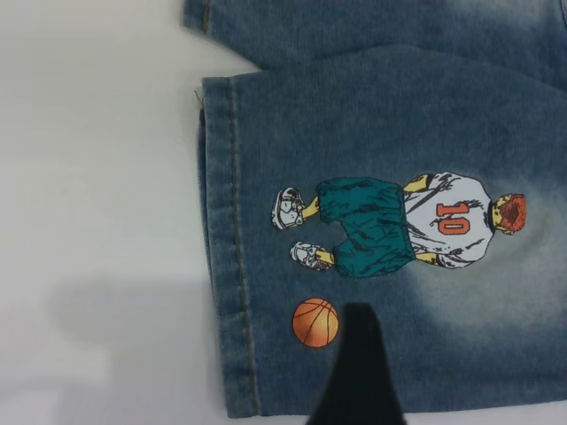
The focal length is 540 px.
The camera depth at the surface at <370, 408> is 8.4 centimeters.
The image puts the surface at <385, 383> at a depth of 9.2 centimeters.
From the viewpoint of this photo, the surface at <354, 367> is 9.7 centimeters away.
